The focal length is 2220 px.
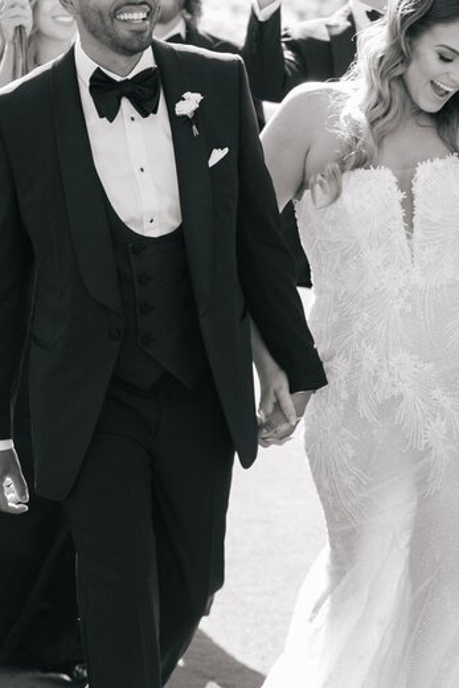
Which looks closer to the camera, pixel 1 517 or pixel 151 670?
pixel 151 670

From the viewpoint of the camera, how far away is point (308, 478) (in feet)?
35.5

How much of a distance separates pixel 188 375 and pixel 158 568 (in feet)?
1.62

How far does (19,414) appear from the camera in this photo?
7502mm

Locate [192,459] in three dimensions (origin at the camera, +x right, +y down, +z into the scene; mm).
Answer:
(-86, 271, 5253)

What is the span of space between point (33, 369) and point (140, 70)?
2.47ft

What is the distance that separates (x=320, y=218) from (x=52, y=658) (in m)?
2.32

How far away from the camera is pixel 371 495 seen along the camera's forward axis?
564cm

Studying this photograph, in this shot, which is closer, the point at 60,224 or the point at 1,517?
the point at 60,224

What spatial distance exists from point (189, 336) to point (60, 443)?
15.5 inches

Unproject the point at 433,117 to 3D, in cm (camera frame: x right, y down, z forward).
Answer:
(53, -59, 572)

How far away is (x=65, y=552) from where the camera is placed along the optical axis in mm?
7387

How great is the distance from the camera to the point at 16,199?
17.2 ft

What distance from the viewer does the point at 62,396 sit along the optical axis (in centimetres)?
513

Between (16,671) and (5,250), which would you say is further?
(16,671)

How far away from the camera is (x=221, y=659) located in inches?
295

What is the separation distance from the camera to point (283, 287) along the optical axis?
212 inches

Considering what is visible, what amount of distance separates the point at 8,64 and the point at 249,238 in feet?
8.44

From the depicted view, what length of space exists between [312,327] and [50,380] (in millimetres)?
919

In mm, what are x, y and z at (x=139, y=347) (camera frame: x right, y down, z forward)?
(-208, 7, 5164)

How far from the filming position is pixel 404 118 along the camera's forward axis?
5686 mm
